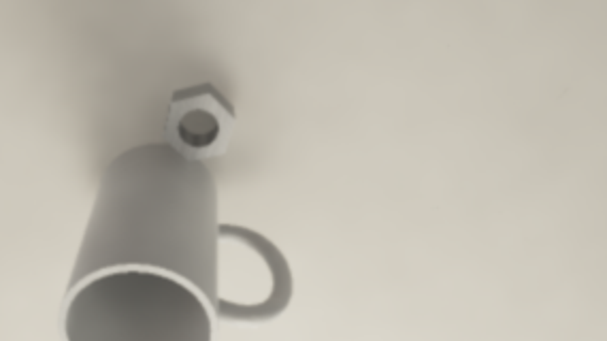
- the surface at <309, 45> camera distance (inches): 13.1
- the nut at <192, 141> z distance from camera (inches): 13.2
- estimated depth of the mug at <152, 310> (inches): 12.5
- greater camera distance (the surface at <392, 28>, the surface at <335, 261>): surface at <335, 261>
